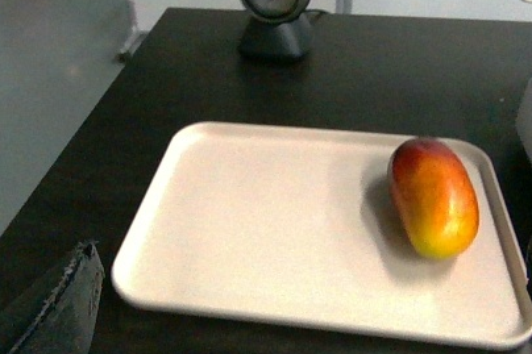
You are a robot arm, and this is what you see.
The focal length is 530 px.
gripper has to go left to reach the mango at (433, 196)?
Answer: no
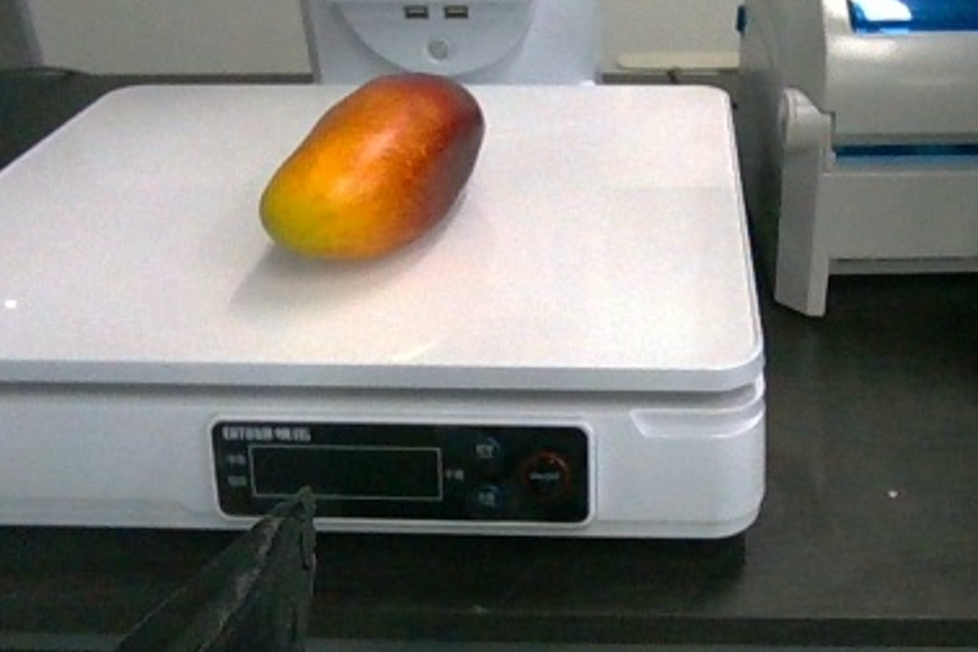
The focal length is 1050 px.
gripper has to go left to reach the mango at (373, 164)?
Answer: yes
